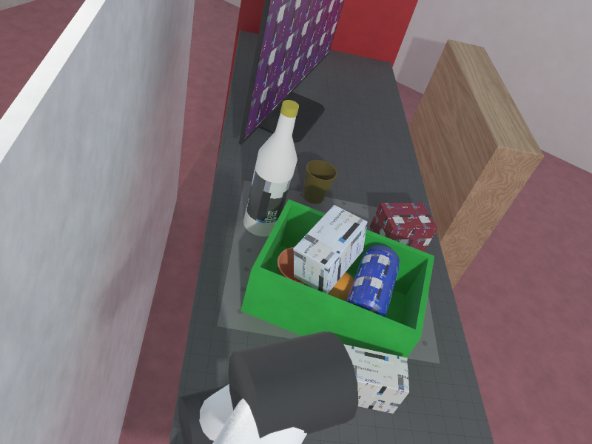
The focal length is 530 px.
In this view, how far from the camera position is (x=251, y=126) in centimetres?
120.8

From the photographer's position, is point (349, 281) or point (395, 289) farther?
point (395, 289)

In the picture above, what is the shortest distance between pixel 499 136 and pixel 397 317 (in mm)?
1028

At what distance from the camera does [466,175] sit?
6.363ft

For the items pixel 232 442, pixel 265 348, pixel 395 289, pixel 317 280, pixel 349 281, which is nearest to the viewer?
pixel 232 442

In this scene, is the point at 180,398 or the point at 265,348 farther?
the point at 180,398

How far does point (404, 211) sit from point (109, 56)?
0.691 metres

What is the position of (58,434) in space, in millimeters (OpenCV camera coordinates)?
(-342, 306, 762)

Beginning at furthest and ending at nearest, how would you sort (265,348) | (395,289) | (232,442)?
(395,289), (265,348), (232,442)

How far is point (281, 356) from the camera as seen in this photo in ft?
1.212

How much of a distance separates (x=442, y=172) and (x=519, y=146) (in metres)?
0.410

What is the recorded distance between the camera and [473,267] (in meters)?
2.438

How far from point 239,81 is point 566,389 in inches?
66.90

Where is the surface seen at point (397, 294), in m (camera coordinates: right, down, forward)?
(0.206, 0.147, 1.076)

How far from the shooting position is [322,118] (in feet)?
4.890

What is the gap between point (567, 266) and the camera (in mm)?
2599

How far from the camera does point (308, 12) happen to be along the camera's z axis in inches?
48.61

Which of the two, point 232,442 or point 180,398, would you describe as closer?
point 232,442

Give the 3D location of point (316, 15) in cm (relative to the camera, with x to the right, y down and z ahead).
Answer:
(5.0, -51.1, 130.7)

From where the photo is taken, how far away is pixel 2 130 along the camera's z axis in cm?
43.7

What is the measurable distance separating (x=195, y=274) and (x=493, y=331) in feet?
4.075

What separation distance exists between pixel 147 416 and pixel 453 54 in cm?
182.7

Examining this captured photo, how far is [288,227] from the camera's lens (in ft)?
3.483
